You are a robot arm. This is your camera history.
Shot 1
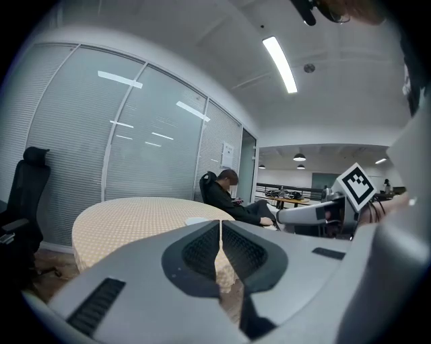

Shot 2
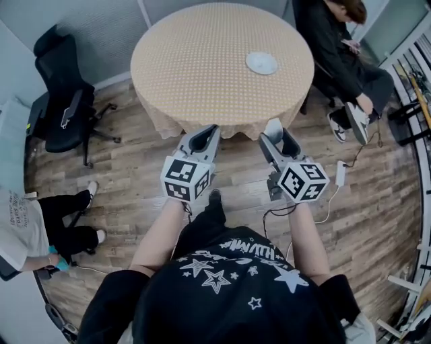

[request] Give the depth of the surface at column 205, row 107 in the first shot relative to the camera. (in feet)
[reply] 4.9 ft
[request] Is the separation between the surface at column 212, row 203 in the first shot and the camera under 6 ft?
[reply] Yes
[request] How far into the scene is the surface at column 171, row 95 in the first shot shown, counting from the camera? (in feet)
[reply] 3.6 ft
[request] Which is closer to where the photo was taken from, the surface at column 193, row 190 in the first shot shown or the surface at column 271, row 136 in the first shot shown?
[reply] The surface at column 193, row 190 in the first shot shown
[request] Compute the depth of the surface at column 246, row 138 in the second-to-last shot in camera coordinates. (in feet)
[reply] 9.3 ft
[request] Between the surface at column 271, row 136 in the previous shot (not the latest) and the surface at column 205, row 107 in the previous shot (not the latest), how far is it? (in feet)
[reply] 7.2 ft
